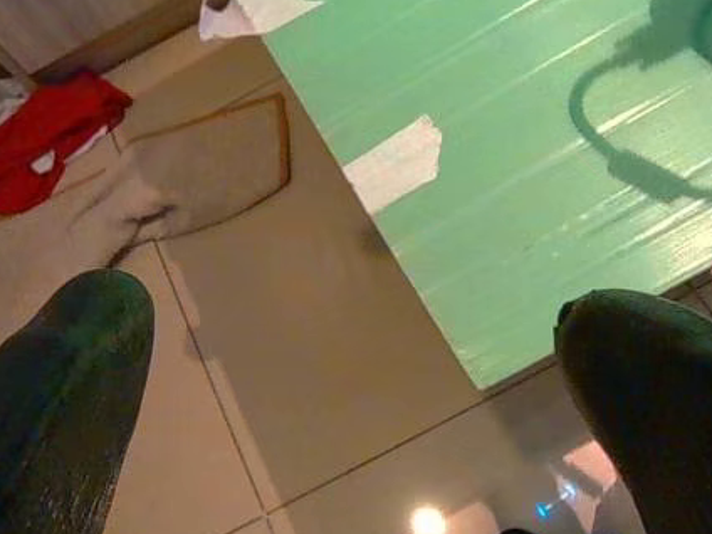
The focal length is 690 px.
From the viewpoint of this photo, pixel (489, 202) is 31.4 cm away.
Seen from the camera, of pixel (637, 234) and pixel (484, 489) the further one is pixel (484, 489).
The distance of pixel (202, 183) from pixel (484, 489) is about 52.8 cm.
The depth of pixel (612, 192) is 30.4 cm.
The Euclidean distance from pixel (489, 202) to pixel (637, 234) measures 6.2 cm.
The depth gap between pixel (640, 227) and the farther pixel (116, 246) is 61.3 cm.
distance from pixel (640, 227) to pixel (612, 192) is roughly 2.0 cm
